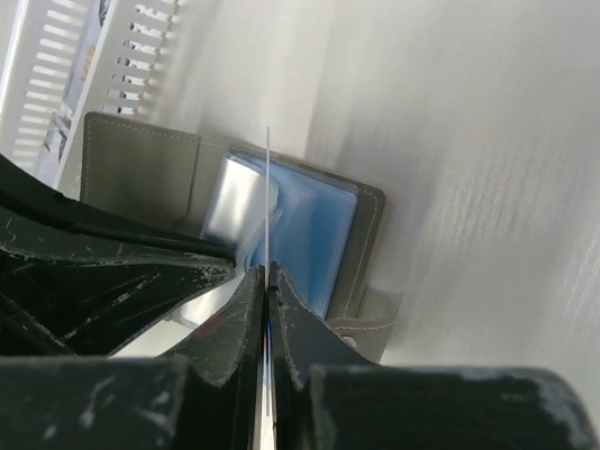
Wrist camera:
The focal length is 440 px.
More than 10cm between the camera and pixel column 375, row 274?
1. No
2. Yes
Answer: 2
Which is more close to camera, pixel column 519, row 310 or pixel column 347, row 90?
1. pixel column 347, row 90
2. pixel column 519, row 310
Answer: 2
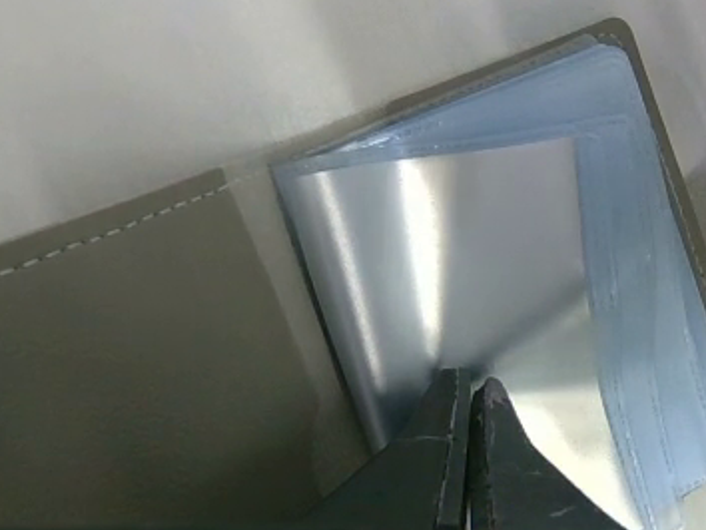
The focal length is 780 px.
More than 22cm between the camera and pixel column 409, row 403?
1. Yes
2. No
Answer: 2
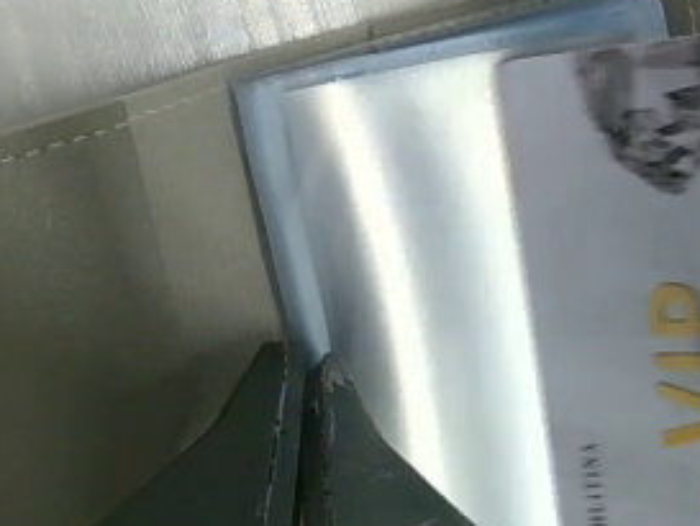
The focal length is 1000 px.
More than 19cm between the camera and pixel column 224, row 458?
1. No
2. Yes
Answer: 1
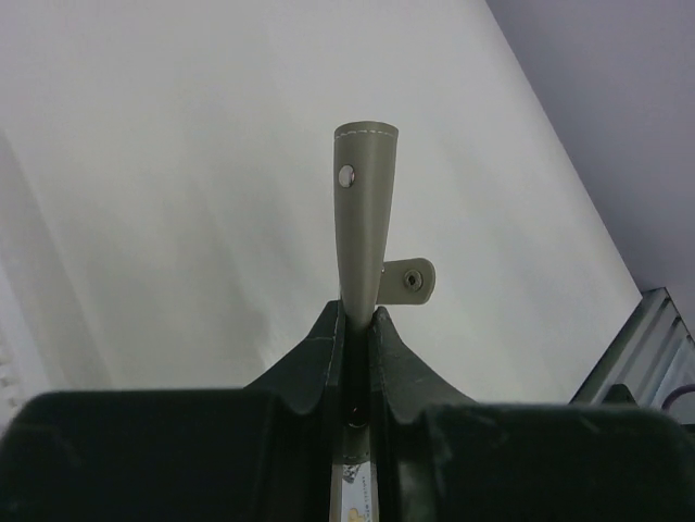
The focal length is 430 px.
More than 20cm between the camera and pixel column 137, row 203?
1. No
2. Yes
Answer: 2
